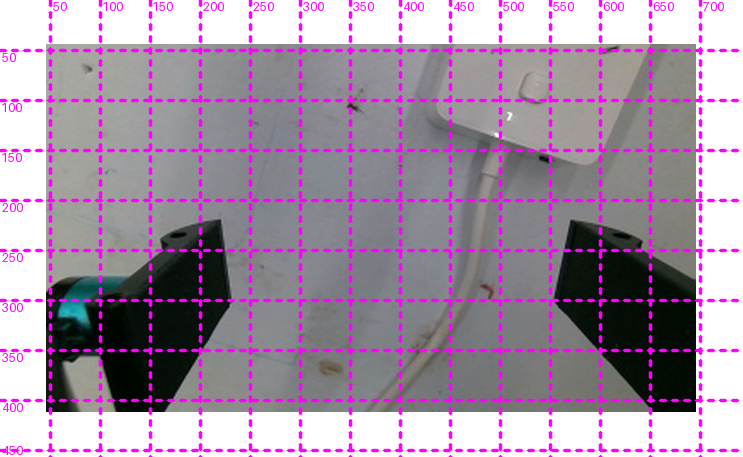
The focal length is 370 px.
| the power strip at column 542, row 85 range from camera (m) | 0.177 |
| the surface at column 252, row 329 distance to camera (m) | 0.236 |
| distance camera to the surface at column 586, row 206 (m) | 0.219 |
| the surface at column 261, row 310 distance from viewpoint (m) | 0.233 |
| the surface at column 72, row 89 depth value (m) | 0.209 |
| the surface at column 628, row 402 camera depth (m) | 0.243 |
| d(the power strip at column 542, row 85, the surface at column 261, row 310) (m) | 0.201 |
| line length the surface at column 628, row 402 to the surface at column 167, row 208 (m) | 0.319 |
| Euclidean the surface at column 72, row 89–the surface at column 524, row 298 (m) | 0.297 |
